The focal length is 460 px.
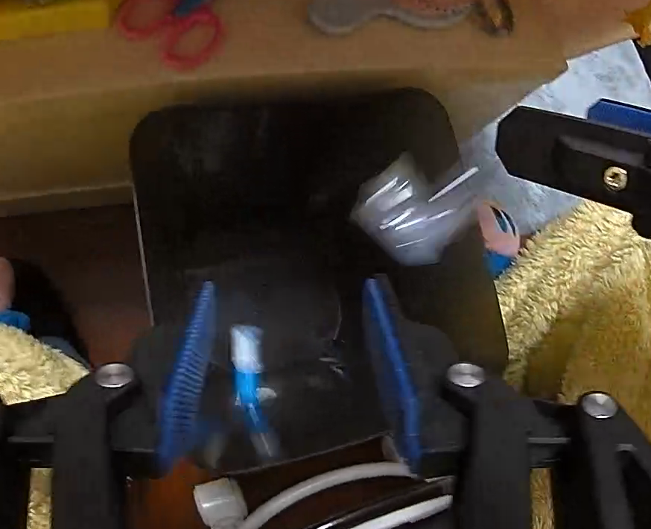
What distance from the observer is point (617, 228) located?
27.2 centimetres

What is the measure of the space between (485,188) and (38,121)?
48.2 cm

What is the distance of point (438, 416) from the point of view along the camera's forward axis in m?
0.075

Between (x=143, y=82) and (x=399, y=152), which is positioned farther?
(x=399, y=152)

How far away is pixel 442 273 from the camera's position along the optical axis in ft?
0.853

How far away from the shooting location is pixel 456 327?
0.261 metres

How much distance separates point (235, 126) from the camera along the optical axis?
23.2 cm

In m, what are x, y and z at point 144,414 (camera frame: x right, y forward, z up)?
(-0.030, 0.073, -0.027)

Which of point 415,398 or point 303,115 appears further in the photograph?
point 303,115

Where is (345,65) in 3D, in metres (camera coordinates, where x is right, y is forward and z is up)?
(0.013, 0.253, 0.117)

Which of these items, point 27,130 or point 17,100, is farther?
point 27,130

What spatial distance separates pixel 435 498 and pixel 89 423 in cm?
29.6

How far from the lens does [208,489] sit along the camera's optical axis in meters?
0.387

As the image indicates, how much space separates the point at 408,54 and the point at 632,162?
0.219m

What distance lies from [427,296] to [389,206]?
0.186 ft

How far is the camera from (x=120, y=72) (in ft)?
0.703

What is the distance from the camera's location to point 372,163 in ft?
0.838
